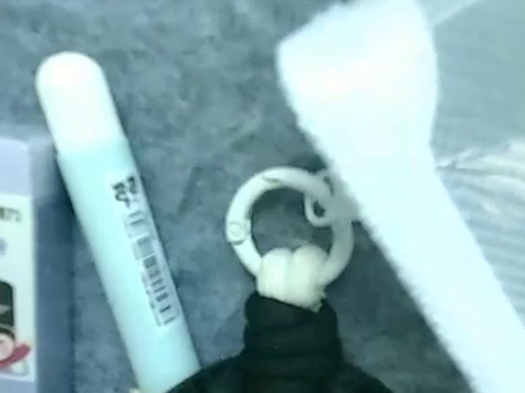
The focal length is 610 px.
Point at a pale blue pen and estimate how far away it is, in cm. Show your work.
Position in the image: (94, 155)
Opposite edges: (84, 235), (151, 215)
Size in pixels = √((151 - 84)² + (235 - 215)²) = 70 px
Physical size ≈ 1.2 cm
Distance = focal length · physical size / size in pixels = 610 · 1.2 / 70 = 10.5 cm
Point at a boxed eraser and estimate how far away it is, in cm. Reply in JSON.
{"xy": [4, 202], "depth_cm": 9.8}
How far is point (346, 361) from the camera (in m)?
0.12
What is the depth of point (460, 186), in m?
0.11
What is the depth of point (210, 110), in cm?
10.6
